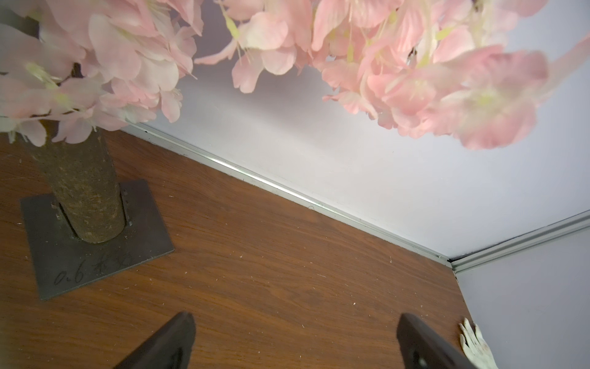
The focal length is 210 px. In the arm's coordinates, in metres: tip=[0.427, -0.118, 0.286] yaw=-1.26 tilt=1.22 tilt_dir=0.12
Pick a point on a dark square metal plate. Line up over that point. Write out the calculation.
Dark square metal plate: pixel (70, 263)
Going straight down, the gripper lands at: (205, 358)
Gap right in the picture ≈ -0.191 m
Gap up in the picture ≈ 0.086 m
Picture right, in the arm's axes = (cos(yaw), sin(yaw)) = (cos(-1.26), sin(-1.26)) = (0.306, -0.952)
Picture up, in the arm's axes = (-sin(yaw), cos(yaw)) = (0.952, 0.306)
Move = gap right * picture right + gap up * picture up = -0.191 * (0.306, -0.952) + 0.086 * (0.952, 0.306) = (0.023, 0.208) m
Target = tip + move = (0.427, -0.118) + (0.023, 0.208) = (0.450, 0.090) m
Distance to move = sqrt(0.023^2 + 0.208^2) = 0.209 m
Lined up to begin with (within 0.02 m)? 0.209 >= 0.02, so no
